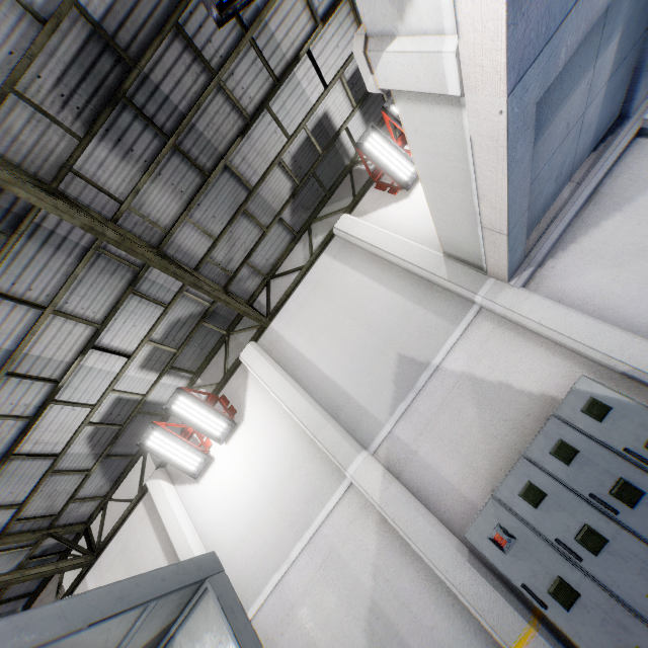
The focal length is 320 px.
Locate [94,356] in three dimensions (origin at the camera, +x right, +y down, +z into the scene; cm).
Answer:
(-491, 70, 694)

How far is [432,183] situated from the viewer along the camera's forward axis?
185 inches

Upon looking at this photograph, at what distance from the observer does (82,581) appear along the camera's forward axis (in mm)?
8375

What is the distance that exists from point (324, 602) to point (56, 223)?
7.88 metres

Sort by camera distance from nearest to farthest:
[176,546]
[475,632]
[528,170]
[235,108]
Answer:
[528,170] → [475,632] → [235,108] → [176,546]

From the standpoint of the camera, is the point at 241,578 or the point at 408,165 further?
the point at 408,165

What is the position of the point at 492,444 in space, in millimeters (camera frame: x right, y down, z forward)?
(2707, 1943, 5203)

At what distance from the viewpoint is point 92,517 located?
29.5ft

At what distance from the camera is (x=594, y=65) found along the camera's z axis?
3.99 metres

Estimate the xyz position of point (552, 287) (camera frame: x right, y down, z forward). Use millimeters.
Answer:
(3920, -634, 5562)

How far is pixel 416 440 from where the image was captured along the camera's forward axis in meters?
5.75

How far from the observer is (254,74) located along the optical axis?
248 inches

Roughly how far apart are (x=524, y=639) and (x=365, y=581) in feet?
7.48

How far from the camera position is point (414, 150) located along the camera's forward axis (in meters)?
4.31

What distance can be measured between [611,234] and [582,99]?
232cm

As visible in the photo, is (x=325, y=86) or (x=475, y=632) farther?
(x=325, y=86)

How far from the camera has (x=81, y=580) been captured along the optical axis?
838 cm

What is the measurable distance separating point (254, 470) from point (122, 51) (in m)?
7.79

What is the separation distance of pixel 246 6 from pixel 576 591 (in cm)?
650

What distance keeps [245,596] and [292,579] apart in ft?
3.70

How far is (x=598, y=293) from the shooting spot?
17.1ft

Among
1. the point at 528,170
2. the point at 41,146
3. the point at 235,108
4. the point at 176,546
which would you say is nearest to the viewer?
the point at 528,170

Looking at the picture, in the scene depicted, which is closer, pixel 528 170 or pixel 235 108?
pixel 528 170
